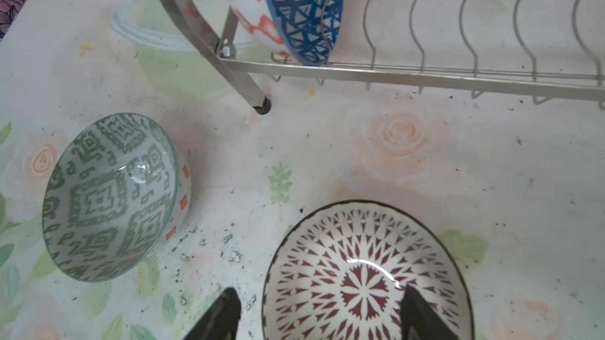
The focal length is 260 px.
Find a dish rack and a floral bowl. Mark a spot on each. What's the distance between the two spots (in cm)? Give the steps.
Dish rack: pixel (540, 1), depth ≈ 22.7 cm
Floral bowl: pixel (120, 173), depth ≈ 24.5 cm
Offset in the image plane ≈ 40.0 cm
Depth offset = 24.5 − 22.7 = 1.8 cm
Straight-line distance = √(offset in the image plane² + depth offset²) = √(40.0² + 1.8²) = 40.0 cm
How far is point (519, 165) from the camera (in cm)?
20.0
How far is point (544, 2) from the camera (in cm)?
22.6
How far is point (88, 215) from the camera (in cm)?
22.7
